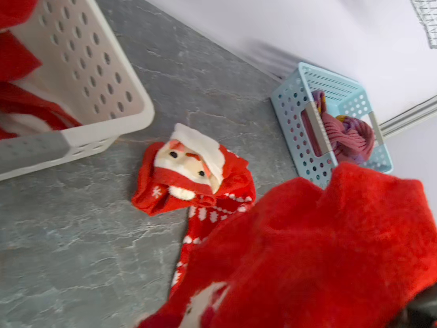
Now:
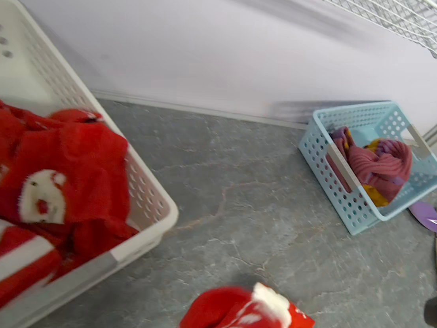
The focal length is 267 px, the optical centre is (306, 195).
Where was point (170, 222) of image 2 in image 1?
[140, 123]
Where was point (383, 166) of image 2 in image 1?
[351, 140]
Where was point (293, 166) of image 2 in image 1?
[263, 114]
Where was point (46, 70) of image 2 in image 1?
out of view
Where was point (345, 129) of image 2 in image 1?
[321, 93]
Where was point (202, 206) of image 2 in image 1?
[162, 124]
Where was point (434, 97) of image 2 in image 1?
[393, 94]
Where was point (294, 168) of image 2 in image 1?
[264, 117]
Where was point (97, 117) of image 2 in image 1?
out of view
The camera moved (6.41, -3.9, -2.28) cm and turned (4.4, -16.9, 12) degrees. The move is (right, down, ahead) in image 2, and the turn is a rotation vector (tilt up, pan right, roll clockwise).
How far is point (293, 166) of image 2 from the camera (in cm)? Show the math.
In image 1: (263, 114)
Lens distortion: small, but non-square pixels can throw off triangulation
Depth ≈ 48.6 cm
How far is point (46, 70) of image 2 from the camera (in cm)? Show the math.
In image 1: out of view, so can't triangulate
Depth ≈ 30.1 cm
